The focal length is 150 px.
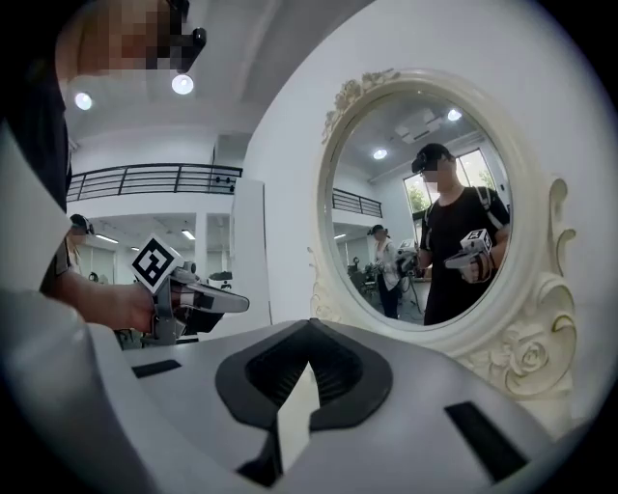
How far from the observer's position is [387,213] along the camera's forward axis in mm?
322

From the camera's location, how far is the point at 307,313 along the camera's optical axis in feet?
2.023

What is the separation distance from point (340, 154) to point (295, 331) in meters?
0.502

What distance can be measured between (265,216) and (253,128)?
3.962m

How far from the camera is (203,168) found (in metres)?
2.819

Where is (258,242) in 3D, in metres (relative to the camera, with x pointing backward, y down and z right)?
(-1.166, -0.042, -0.419)

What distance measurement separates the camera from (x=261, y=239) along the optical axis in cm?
118.0

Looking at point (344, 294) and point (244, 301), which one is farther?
point (344, 294)

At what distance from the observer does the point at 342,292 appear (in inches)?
15.09

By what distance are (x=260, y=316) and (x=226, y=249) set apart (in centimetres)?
321.3

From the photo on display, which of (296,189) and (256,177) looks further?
(256,177)

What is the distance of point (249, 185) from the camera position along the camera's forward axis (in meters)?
1.185

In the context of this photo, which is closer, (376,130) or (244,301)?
(244,301)

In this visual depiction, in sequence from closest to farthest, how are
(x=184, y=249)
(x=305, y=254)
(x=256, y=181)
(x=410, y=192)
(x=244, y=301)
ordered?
(x=244, y=301) → (x=410, y=192) → (x=305, y=254) → (x=256, y=181) → (x=184, y=249)

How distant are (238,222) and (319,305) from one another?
0.968 m

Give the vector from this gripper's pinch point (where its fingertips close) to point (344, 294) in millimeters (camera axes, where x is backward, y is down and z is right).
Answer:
(-272, 75, 102)

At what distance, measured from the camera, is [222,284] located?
2.036m

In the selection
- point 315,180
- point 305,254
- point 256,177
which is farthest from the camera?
point 256,177

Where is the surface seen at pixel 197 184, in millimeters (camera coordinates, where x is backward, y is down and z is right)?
(-2727, -1456, -2575)

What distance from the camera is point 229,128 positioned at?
9.980 ft

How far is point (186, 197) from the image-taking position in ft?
8.203

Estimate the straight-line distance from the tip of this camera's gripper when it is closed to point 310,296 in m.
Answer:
0.510

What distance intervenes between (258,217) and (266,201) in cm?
15.7

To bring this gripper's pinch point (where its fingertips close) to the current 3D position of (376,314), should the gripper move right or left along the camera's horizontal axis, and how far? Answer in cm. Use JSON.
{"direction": "right", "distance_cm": 17.4}

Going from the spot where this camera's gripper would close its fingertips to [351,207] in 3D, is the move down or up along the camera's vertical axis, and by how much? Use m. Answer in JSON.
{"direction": "up", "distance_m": 0.170}

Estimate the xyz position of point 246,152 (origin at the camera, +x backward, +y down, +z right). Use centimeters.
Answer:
(-269.7, -206.3, -135.3)

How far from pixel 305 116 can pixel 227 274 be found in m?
2.318
